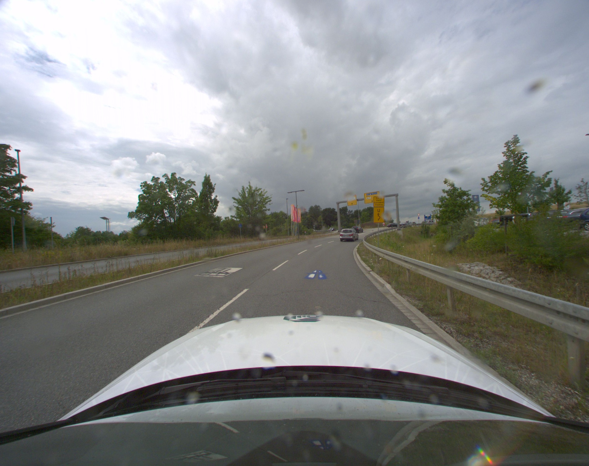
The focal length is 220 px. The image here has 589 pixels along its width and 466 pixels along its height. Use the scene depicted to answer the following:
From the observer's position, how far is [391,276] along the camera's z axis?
6383 millimetres

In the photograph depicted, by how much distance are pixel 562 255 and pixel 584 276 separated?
821mm

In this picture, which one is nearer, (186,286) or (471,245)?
(186,286)

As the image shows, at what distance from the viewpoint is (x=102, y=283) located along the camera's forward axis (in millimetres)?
6258

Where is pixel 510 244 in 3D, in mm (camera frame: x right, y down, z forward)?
(8929, 541, 9270)

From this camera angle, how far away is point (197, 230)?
97.3 ft

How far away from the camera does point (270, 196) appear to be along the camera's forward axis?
40.3 meters

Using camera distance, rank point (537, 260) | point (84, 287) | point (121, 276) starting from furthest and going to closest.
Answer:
point (537, 260) → point (121, 276) → point (84, 287)

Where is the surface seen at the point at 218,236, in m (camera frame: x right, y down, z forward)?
(-11.67, 0.62, 32.28)

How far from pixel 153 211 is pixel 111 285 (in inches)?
837

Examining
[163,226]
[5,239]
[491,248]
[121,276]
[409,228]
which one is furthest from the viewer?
[409,228]

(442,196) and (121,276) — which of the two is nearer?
(121,276)

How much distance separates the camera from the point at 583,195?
21409 mm

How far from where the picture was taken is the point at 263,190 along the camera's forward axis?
4042cm

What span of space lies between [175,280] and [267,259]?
17.9 ft

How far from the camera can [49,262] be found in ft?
35.6

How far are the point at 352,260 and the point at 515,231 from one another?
258 inches

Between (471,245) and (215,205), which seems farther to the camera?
(215,205)

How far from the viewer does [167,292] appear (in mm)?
5653

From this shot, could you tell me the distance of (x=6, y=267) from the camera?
926 cm

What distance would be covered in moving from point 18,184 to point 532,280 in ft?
106

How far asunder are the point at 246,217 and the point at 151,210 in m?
15.4

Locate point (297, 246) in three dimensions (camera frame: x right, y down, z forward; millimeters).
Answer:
(-138, 1421, 21094)
